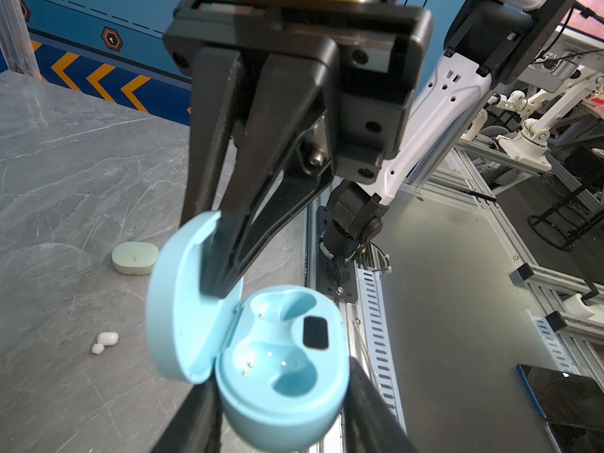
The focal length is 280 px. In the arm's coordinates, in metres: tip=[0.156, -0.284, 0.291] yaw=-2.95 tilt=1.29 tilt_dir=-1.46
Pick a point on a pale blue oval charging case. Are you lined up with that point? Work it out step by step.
Pale blue oval charging case: pixel (282, 381)
Where the gripper would land, going straight down: (284, 372)
Gap right in the picture ≈ -0.003 m
Gap up in the picture ≈ -0.006 m
Picture right, in the arm's axes = (cos(yaw), sin(yaw)) = (cos(-2.95), sin(-2.95)) = (-0.982, -0.190)
Picture up, in the arm's axes = (-sin(yaw), cos(yaw)) = (0.190, -0.982)
Move = gap right * picture right + gap up * picture up = -0.003 * (-0.982, -0.190) + (-0.006) * (0.190, -0.982) = (0.002, 0.006) m
Goal = tip + move = (0.156, -0.284) + (0.002, 0.006) = (0.158, -0.278) m
Length of the move = sqrt(0.002^2 + 0.006^2) = 0.006 m
Lined up (within 0.02 m)? 0.006 < 0.02, so yes
